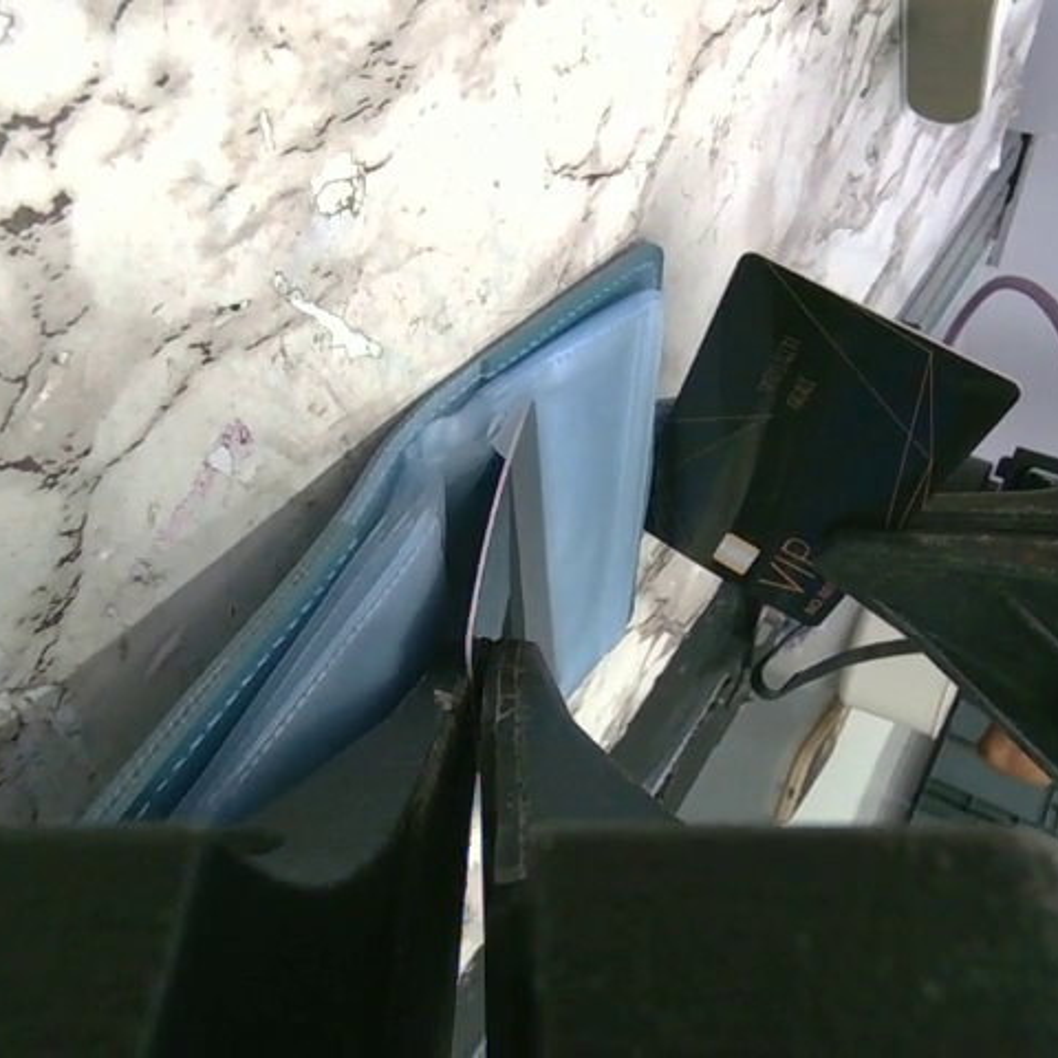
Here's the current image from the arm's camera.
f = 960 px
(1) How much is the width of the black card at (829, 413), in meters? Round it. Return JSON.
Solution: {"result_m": 0.05}
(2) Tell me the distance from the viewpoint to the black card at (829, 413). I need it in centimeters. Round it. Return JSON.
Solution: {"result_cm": 19}
